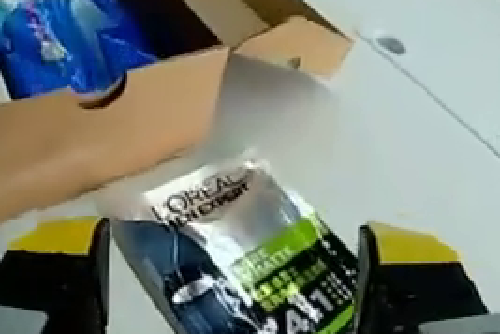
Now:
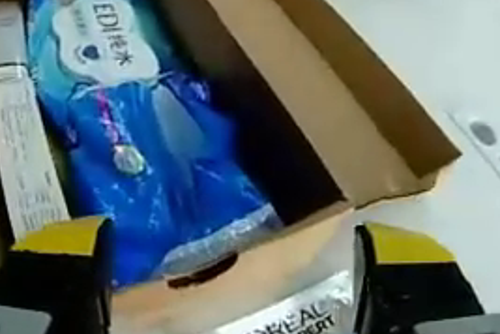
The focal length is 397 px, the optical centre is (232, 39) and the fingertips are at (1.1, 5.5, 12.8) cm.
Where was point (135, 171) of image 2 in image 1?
[58, 58]
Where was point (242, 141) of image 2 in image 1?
[146, 29]
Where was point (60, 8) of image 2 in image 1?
out of view
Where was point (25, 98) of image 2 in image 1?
out of view
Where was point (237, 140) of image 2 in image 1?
[139, 25]
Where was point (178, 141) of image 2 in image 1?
[92, 30]
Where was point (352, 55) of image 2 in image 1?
out of view
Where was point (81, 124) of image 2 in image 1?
[14, 32]
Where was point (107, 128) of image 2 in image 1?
[35, 30]
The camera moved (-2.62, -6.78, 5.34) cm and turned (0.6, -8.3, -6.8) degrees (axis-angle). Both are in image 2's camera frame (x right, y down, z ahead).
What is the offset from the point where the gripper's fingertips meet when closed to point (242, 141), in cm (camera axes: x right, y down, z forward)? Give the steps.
Match in image 1: (146, 29)
Lens distortion: small
Without the rotation = (146, 29) rotated by (-0.6, 8.3, 6.8) degrees = (206, 27)
Parallax in y = 27 − 141 = -114 px
Pixels from centre = 27 − 39 = -12 px
Depth = (focal length × move down − pixels from centre × move ahead) / parallax = (397 × (-6.78) − (-12) × 5.34) / (-114) = (-2691.66 − (-64.08)) / (-114) = -2627.58 / (-114) = 23.0 cm
Right of the camera ≈ 0.6 cm
Down from the camera ≈ 6.1 cm
Offset = (right, down, depth) − fingertips = (0.6, 6.1, 23.0) − (1.1, 5.5, 12.8) = (-0.5, 0.6, 10.2) cm
Would the fingertips close on that exact spot? no
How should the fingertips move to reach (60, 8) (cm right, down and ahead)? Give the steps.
Match in image 1: out of view, so can't triangulate
Depth ≈ 31.2 cm
Right of the camera ≈ -14.5 cm
Down from the camera ≈ -2.6 cm
Offset = (right, down, depth) − fingertips = (-14.5, -2.6, 31.2) − (1.1, 5.5, 12.8) = (-15.6, -8.1, 18.4) cm
Would the fingertips close on that exact spot? no
